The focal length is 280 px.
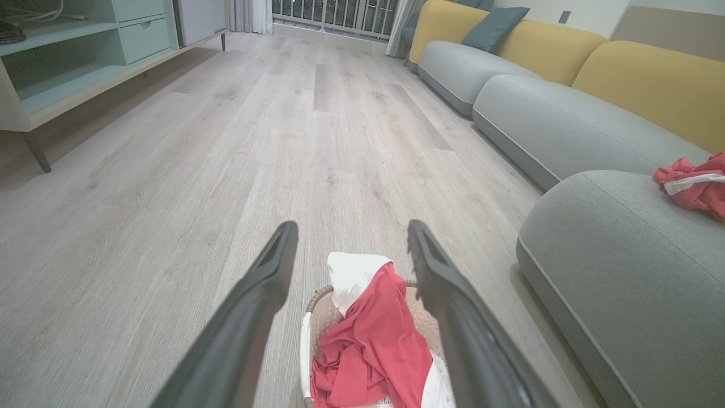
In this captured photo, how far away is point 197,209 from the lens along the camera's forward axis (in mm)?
801

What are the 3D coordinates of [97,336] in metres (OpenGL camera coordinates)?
(-0.490, -0.266, -0.491)

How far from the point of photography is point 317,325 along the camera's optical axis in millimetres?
472

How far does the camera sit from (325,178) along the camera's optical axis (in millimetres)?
1050

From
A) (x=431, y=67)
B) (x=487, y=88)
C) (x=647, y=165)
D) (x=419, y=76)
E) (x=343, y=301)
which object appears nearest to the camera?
(x=343, y=301)

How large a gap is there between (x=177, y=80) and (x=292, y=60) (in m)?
1.17

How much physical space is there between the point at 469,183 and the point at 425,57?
1.98m

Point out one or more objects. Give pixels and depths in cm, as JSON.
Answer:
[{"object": "clothing", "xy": [371, 346], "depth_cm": 49.6}]

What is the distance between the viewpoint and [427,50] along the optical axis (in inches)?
105.38

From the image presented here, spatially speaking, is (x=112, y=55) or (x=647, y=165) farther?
(x=112, y=55)

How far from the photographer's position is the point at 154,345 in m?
0.50

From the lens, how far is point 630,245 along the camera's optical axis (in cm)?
48.1

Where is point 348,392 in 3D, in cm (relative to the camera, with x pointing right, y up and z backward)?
(-1.9, -33.1, -45.3)

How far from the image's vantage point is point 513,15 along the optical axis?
7.744 ft

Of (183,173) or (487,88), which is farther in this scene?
(487,88)

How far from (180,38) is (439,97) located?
189.8 centimetres

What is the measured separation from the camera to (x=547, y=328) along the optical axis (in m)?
0.66

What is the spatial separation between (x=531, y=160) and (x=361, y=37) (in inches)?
135.97
